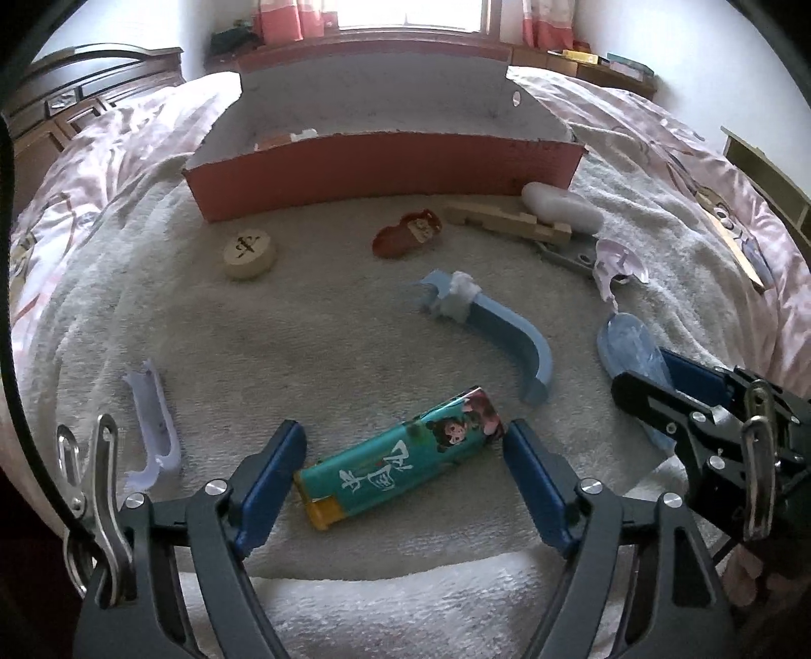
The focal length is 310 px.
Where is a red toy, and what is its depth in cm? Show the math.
Pixel: (408, 233)
Edges: (371, 249), (441, 221)
Span in pixels = sqrt((441 - 371)^2 + (249 - 221)^2) = 75 px
True span ≈ 4.1 cm
Depth = focal length * true span / span in pixels = 310 * 4.1 / 75 = 16.9 cm
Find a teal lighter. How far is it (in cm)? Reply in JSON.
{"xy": [401, 471], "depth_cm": 10.0}
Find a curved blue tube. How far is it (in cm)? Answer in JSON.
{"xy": [502, 329], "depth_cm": 13.2}
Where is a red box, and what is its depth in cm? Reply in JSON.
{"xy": [385, 172], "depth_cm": 17.3}
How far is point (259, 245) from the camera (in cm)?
15.3
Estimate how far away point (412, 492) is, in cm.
10.8
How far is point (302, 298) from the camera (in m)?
0.149
